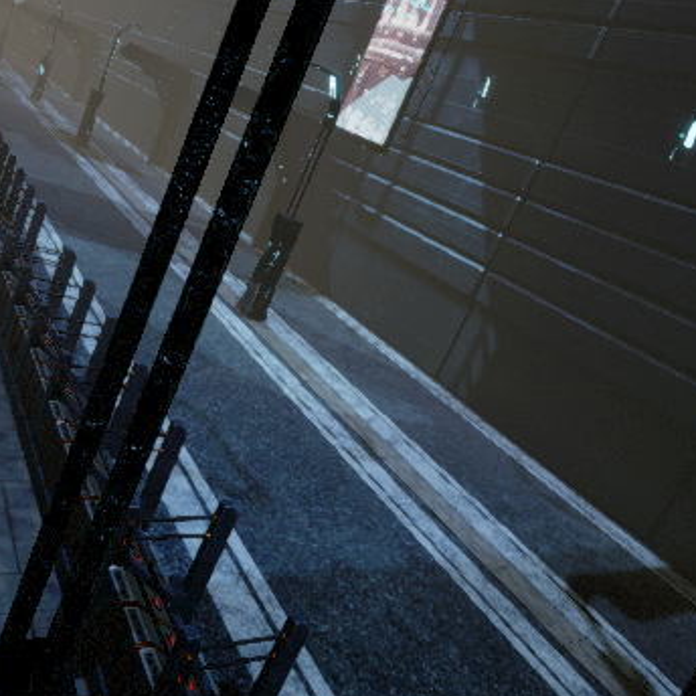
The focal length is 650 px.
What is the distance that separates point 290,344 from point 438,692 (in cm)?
887

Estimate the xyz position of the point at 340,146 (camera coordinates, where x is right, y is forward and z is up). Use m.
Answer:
(-0.30, 20.86, 6.66)

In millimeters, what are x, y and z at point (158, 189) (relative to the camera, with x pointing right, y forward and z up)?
(-7781, 25494, 6525)

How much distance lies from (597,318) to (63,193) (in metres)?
14.7

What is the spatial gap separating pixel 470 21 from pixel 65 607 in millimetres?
18994

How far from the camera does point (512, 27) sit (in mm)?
16320

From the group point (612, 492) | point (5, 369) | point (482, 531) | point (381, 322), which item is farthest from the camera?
point (381, 322)

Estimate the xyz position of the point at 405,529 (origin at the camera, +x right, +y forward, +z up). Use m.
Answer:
(0.75, 9.16, -2.44)

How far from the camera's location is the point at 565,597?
31.0 feet

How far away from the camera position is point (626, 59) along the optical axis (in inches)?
550

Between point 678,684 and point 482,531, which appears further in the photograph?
point 482,531

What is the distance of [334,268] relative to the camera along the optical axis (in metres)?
20.5

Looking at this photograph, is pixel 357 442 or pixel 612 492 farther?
pixel 612 492

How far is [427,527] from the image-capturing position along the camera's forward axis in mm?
9513

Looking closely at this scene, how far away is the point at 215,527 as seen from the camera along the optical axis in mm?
5398

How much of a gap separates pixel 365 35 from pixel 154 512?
1915 centimetres

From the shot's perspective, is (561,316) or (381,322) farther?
(381,322)

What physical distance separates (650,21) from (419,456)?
1036 centimetres

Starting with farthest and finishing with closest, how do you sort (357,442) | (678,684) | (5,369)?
(357,442) → (678,684) → (5,369)

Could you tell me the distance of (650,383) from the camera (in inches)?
503

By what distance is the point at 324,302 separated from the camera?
19.6m

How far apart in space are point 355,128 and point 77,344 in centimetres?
1360

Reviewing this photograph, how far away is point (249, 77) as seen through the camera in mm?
26085
